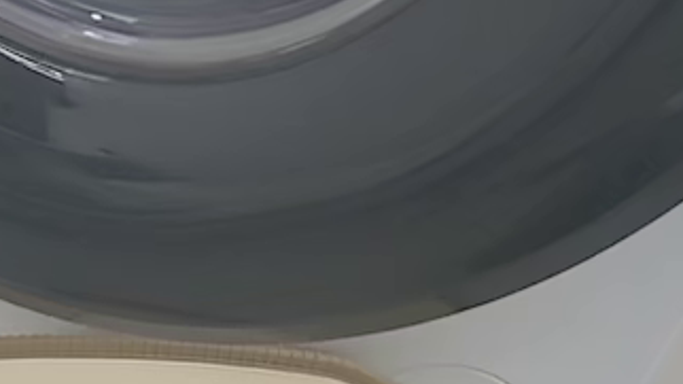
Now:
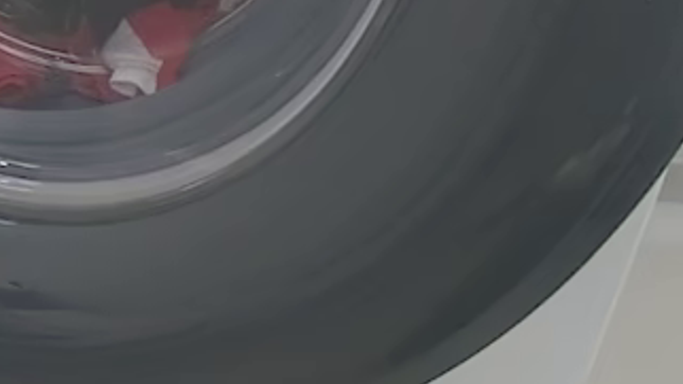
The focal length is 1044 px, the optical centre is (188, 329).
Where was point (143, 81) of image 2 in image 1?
out of view
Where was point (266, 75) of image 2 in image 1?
out of view
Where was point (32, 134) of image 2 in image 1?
out of view
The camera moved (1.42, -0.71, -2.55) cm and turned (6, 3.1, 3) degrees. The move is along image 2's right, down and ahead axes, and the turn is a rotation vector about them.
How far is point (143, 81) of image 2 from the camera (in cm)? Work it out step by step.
Match in image 1: out of view, so can't triangulate
Depth by eye ≈ 45.6 cm
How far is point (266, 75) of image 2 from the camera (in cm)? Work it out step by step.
Match in image 1: out of view, so can't triangulate
Depth by eye ≈ 43.3 cm
